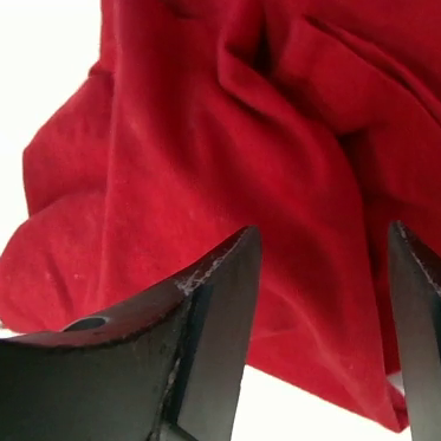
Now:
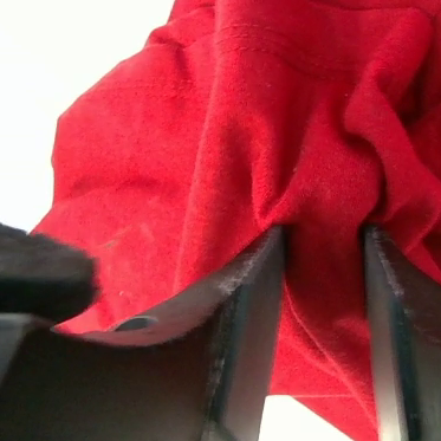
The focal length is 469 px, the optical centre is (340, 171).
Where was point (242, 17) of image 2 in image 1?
[116, 27]
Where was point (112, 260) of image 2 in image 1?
[67, 250]
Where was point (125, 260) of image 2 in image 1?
[76, 247]
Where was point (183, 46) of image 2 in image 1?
[110, 72]
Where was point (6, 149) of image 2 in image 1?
[12, 203]
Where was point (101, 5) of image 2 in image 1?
[56, 58]
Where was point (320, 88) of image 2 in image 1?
[184, 70]
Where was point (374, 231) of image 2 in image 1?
moved
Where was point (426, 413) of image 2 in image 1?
on the gripper
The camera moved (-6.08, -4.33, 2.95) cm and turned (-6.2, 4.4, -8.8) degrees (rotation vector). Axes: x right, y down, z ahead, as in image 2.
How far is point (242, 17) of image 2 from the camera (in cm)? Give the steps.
In image 1: (116, 27)
Lens distortion: small
Without the rotation = (116, 27) rotated by (6.2, -4.4, 8.8) degrees = (90, -77)
Shift in x = 90 - 242 = -152 px
Pixels from centre = 90 - 340 = -250 px
Depth = (focal length × move right - pixels from centre × move ahead) / shift = (469 × (-6.08) - (-250) × 2.95) / (-152) = (-2851.52 - (-737.5)) / (-152) = -2114.02 / (-152) = 13.9 cm
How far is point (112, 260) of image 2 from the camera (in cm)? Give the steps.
In image 1: (67, 250)
Lens distortion: small
Without the rotation = (67, 250) rotated by (6.2, -4.4, 8.8) degrees = (13, 154)
Shift in y = 154 - 260 = -106 px
Pixels from centre = 154 - 171 = -17 px
Depth = (focal length × move down - pixels from centre × move ahead) / shift = (469 × (-4.33) - (-17) × 2.95) / (-106) = (-2030.77 - (-50.15)) / (-106) = -1980.62 / (-106) = 18.7 cm
